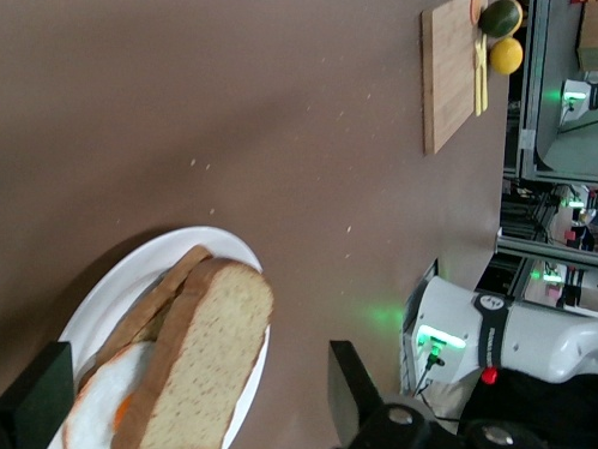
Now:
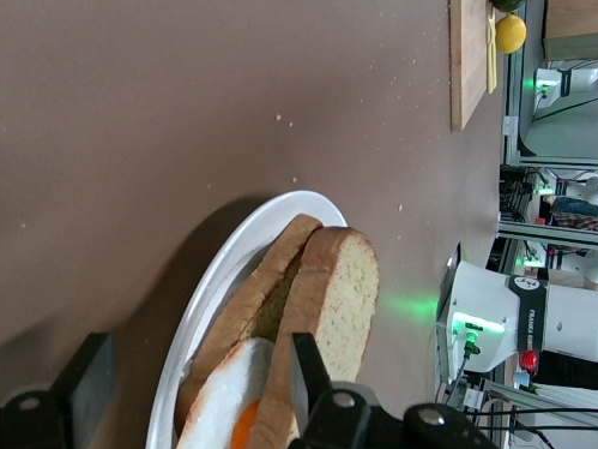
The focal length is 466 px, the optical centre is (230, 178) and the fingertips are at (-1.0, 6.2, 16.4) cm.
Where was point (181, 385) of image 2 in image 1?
[86, 373]
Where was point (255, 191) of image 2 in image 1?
[167, 223]
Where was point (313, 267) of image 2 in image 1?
[191, 290]
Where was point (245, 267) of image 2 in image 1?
[150, 284]
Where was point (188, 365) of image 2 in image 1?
[93, 358]
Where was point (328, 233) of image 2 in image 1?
[208, 264]
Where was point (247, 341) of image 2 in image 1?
[137, 344]
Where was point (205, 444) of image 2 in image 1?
[90, 418]
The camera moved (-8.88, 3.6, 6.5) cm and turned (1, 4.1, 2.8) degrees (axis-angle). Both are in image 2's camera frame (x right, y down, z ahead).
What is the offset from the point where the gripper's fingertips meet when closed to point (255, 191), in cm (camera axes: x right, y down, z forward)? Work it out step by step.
Same point in image 1: (167, 223)
Lens distortion: small
Without the rotation = (167, 223) rotated by (-1, -4.1, -2.8) degrees = (135, 236)
Parallax in x = 135 - 255 = -120 px
Pixels from centre = 135 - 230 = -95 px
Depth = (focal length · move right - pixels from centre · move ahead) / parallax = (466 · (-8.88) - (-95) · 6.5) / (-120) = (-4138.08 - (-617.5)) / (-120) = -3520.58 / (-120) = 29.3 cm
Right of the camera = (x - centre x) · depth / focal length = (255 - 230) · 29.3 / 466 = 1.6 cm
Down from the camera = (y - centre y) · depth / focal length = (191 - 178) · 29.3 / 466 = 0.8 cm
Offset = (right, down, depth) - fingertips = (1.6, 0.8, 29.3) - (-1.0, 6.2, 16.4) = (2.6, -5.4, 12.9) cm
Between the fingers? no
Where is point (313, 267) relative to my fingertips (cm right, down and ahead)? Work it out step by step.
Same point in image 1: (191, 290)
Lens distortion: small
Without the rotation = (191, 290) rotated by (-1, -4.1, -2.8) degrees = (163, 302)
Parallax in x = 163 - 313 = -150 px
Pixels from centre = 163 - 230 = -67 px
Depth = (focal length · move right - pixels from centre · move ahead) / parallax = (466 · (-8.88) - (-67) · 6.5) / (-150) = (-4138.08 - (-435.5)) / (-150) = -3702.58 / (-150) = 24.7 cm
Right of the camera = (x - centre x) · depth / focal length = (313 - 230) · 24.7 / 466 = 4.4 cm
Down from the camera = (y - centre y) · depth / focal length = (267 - 178) · 24.7 / 466 = 4.7 cm
Offset = (right, down, depth) - fingertips = (4.4, 4.7, 24.7) - (-1.0, 6.2, 16.4) = (5.4, -1.5, 8.3) cm
Between the fingers? no
